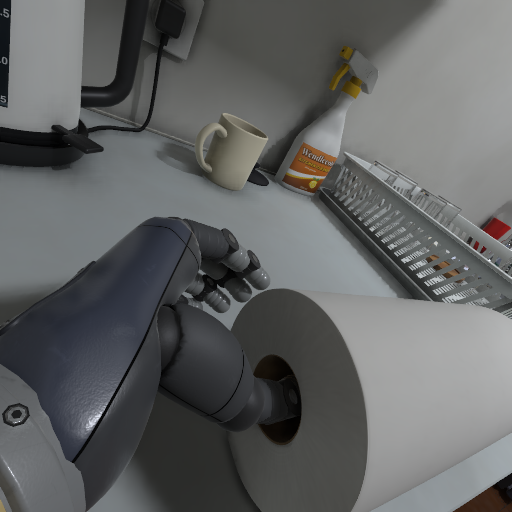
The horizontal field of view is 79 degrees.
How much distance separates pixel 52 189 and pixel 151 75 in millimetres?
306

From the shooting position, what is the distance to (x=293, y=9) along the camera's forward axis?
50.7cm

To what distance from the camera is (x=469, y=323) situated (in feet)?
0.688

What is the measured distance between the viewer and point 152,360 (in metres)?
0.082

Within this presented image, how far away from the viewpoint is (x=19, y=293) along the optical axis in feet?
0.646

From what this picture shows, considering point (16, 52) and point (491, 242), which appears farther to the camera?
point (491, 242)

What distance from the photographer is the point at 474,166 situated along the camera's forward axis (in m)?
0.935

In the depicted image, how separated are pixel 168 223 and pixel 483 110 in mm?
987

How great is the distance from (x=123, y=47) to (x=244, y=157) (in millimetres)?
198

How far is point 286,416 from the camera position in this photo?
14.2 centimetres

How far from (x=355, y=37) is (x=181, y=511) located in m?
0.709

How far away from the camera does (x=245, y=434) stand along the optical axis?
0.565ft

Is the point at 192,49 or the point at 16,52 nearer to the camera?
the point at 16,52

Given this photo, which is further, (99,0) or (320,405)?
(99,0)

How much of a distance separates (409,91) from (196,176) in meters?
0.536

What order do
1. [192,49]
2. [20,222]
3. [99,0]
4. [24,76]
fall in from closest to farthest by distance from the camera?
[20,222] → [24,76] → [99,0] → [192,49]

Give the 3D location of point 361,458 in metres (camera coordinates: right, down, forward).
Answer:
(0.039, 0.074, 0.113)

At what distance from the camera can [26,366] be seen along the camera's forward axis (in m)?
0.065

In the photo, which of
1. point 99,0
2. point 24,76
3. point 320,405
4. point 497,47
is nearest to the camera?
point 320,405

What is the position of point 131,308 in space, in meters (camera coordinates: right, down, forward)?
(-0.034, 0.014, 0.085)

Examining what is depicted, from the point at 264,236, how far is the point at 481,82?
72.6 centimetres

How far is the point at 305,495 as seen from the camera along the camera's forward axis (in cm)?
13.2

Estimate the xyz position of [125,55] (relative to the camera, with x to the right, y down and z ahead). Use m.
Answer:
(-0.153, -0.235, 0.362)
